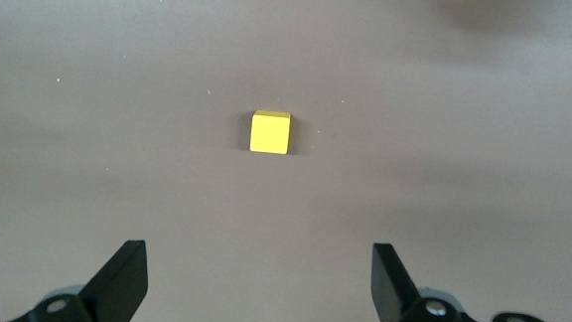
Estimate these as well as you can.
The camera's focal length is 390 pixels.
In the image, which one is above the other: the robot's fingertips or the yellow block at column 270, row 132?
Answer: the yellow block at column 270, row 132
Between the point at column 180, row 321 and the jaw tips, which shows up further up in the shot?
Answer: the jaw tips
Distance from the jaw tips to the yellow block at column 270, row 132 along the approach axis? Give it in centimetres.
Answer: 34
